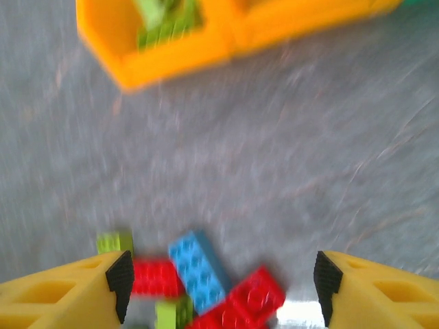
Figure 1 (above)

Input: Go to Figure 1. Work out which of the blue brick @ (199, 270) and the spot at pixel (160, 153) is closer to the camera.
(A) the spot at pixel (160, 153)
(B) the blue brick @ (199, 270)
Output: B
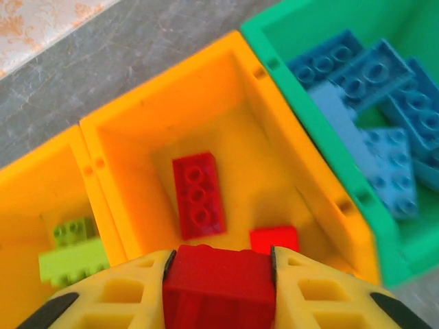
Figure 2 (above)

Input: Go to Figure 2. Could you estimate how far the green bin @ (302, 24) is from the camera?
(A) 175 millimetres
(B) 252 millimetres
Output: A
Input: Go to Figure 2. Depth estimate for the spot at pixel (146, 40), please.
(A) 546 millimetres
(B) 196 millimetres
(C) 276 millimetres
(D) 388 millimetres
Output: C
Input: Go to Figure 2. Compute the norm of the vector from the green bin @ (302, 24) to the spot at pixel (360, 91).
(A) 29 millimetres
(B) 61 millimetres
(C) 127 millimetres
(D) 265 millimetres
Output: B
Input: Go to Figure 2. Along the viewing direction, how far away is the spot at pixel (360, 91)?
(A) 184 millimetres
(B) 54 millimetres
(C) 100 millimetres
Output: A
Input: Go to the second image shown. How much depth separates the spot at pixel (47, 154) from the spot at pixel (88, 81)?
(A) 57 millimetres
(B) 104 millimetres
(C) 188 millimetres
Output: B
